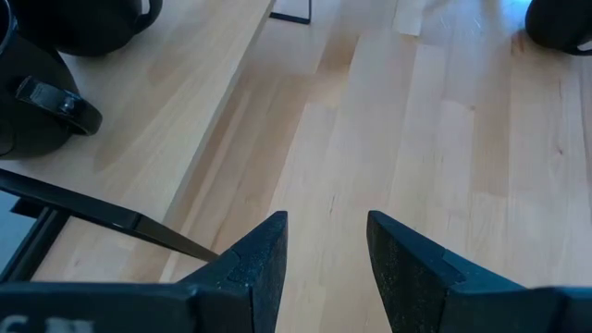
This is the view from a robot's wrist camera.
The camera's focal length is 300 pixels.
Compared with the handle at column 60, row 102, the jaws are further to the right in the image.
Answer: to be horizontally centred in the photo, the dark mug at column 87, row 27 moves right.
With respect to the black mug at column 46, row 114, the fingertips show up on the right side of the frame.
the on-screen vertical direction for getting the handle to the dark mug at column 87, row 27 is up
